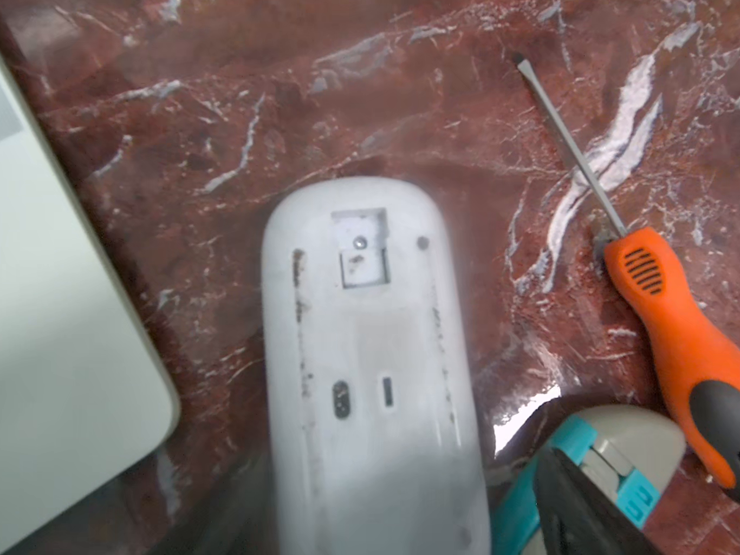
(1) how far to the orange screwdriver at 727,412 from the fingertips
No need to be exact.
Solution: 9 cm
